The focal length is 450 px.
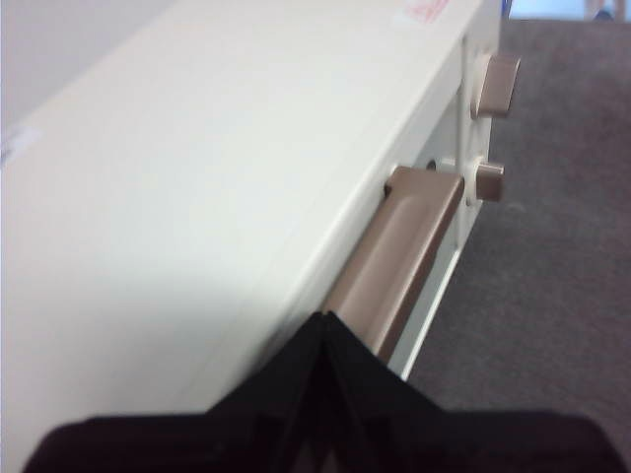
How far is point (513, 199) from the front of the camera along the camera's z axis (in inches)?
15.96

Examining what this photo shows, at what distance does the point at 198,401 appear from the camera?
0.393ft

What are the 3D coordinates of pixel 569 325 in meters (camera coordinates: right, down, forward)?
(0.175, 0.063, 0.320)

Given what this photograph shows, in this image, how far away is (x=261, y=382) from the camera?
90mm

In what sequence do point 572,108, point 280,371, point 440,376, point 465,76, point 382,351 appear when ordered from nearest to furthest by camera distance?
point 280,371, point 382,351, point 465,76, point 440,376, point 572,108

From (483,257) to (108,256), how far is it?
0.298m

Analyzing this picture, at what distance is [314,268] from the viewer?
14.2 centimetres

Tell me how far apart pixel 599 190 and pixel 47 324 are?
41.6cm

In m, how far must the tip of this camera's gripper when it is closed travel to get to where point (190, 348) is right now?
0.040

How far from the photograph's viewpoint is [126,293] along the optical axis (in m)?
0.148

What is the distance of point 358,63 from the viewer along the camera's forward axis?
0.211 metres

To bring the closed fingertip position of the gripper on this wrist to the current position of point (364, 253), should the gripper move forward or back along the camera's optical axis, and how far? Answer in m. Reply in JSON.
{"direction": "forward", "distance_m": 0.035}

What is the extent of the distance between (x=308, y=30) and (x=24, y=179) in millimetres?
159

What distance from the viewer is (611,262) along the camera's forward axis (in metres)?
0.344

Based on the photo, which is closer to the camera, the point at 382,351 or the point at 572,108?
the point at 382,351

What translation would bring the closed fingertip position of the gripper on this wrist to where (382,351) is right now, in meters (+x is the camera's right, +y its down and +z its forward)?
(0.017, 0.005, 0.013)

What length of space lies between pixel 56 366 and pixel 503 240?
33.8cm

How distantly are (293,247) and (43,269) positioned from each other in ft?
0.308

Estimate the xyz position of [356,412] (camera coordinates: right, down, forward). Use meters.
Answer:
(0.006, 0.031, 0.079)

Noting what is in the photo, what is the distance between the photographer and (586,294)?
33.2 centimetres

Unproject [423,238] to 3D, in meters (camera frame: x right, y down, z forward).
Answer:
(0.035, 0.001, 0.157)

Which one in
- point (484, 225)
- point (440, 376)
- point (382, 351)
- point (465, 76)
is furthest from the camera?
point (484, 225)

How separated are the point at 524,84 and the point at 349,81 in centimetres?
38.8

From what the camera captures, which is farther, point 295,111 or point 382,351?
point 295,111

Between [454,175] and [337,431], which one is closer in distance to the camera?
[337,431]

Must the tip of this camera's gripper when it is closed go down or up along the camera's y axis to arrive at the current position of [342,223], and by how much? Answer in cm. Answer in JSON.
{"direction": "up", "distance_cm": 3.4}

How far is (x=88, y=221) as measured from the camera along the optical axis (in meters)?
0.177
